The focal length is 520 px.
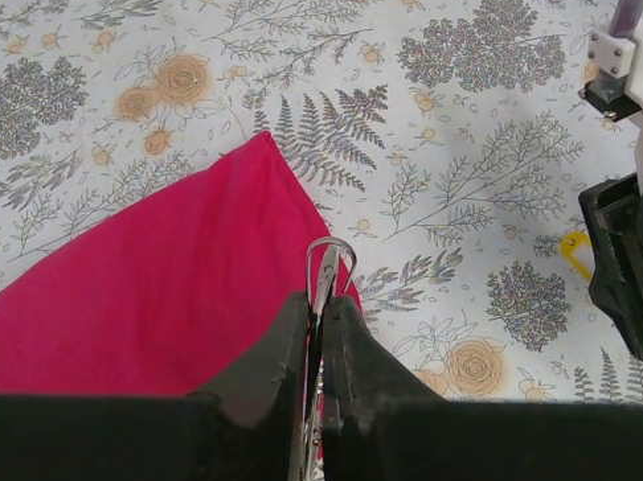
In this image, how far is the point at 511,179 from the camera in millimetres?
381

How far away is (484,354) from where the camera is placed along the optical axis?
0.35m

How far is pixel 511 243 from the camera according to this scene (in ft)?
1.21

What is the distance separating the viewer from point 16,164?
40.1 cm

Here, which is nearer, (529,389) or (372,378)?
(372,378)

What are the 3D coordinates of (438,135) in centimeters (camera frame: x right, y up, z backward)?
(8.9, 8.0, -39.1)

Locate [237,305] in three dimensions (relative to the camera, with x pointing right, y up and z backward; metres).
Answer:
(-0.058, -0.045, -0.355)

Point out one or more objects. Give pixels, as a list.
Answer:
- keyring [330, 264]

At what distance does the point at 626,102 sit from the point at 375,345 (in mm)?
197

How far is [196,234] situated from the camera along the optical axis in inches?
14.20

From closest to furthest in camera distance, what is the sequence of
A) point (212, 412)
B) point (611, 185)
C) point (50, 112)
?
point (212, 412)
point (611, 185)
point (50, 112)

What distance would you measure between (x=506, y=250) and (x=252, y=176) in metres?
0.19

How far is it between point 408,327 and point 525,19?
0.27 m

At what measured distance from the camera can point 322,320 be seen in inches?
4.90

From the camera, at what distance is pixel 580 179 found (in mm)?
378

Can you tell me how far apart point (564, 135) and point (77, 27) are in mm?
402

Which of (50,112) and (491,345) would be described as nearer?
(491,345)

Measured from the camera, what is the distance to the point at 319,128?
1.302 feet
